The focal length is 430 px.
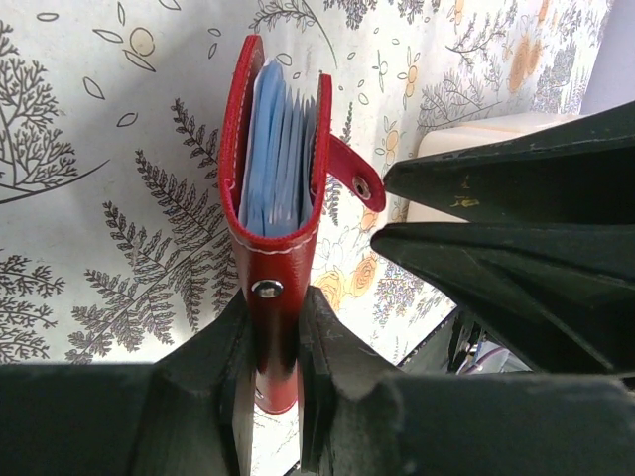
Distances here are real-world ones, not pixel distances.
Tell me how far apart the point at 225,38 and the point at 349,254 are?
0.453 feet

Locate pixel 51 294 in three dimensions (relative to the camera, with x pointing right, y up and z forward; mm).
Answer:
(-75, -16, 114)

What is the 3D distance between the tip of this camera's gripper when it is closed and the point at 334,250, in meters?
0.085

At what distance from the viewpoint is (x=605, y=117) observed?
0.127 meters

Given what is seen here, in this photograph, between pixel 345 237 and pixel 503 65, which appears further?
pixel 503 65

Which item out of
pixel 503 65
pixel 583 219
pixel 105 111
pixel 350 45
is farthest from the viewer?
pixel 503 65

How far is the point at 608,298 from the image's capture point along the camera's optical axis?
12.9 cm

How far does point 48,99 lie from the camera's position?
99mm

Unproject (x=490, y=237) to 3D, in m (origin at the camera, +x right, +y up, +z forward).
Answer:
(0.049, 0.000, 0.124)

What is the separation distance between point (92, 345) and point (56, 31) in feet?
0.295

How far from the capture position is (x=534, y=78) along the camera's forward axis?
42.8 centimetres

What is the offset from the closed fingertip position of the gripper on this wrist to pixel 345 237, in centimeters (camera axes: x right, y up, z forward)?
(2.8, 2.1, 8.6)

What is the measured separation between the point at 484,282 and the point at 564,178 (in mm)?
39

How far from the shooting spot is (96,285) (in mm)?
124

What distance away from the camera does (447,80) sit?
0.277 m

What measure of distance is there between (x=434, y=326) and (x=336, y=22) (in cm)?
31.3

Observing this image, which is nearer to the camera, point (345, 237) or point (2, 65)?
point (2, 65)

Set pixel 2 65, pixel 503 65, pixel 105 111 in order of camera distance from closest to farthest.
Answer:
pixel 2 65 < pixel 105 111 < pixel 503 65

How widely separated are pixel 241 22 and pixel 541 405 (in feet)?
0.462

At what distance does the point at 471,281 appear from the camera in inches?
5.67

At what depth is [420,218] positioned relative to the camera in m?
0.272

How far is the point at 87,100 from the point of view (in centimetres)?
10.7

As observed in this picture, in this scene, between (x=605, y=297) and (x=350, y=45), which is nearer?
(x=605, y=297)

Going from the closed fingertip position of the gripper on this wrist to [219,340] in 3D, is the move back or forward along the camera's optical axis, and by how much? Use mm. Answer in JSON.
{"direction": "back", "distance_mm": 58}

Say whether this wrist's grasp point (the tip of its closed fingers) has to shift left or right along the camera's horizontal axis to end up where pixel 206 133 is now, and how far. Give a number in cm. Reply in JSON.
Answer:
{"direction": "left", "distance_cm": 2.4}

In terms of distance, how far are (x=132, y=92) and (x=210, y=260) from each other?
0.217ft

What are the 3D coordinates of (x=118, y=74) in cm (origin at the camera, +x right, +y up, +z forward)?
(-5.4, 4.4, 11.2)
